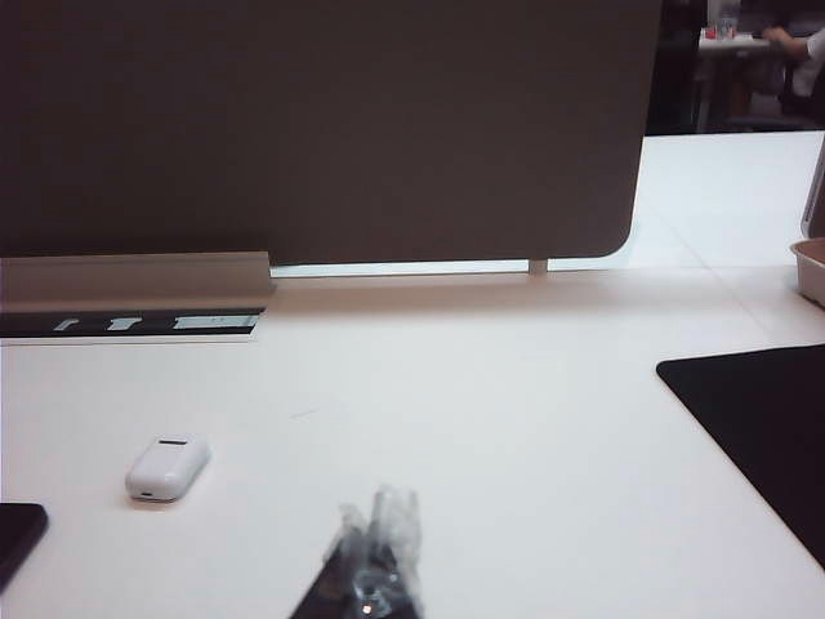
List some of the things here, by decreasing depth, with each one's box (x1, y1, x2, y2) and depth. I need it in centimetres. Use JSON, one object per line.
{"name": "dark desk divider panel", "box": [0, 0, 659, 264], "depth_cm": 63.5}
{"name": "black mouse pad", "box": [657, 346, 825, 567], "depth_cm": 46.9}
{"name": "black smartphone", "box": [0, 503, 48, 592], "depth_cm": 38.3}

